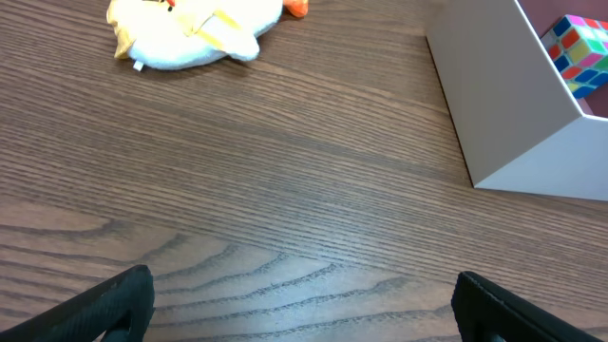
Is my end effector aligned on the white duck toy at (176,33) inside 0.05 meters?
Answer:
no
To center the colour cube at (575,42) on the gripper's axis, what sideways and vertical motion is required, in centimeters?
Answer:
Move the gripper 26.5 centimeters right and 5.5 centimeters up.
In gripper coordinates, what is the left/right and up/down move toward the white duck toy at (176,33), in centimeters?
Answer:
Move 9.0 centimeters left and 6.5 centimeters up.
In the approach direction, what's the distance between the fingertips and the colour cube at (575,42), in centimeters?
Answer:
The colour cube at (575,42) is 25.6 centimeters ahead.
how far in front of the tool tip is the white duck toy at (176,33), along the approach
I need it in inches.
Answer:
That'd be 6.4 inches.
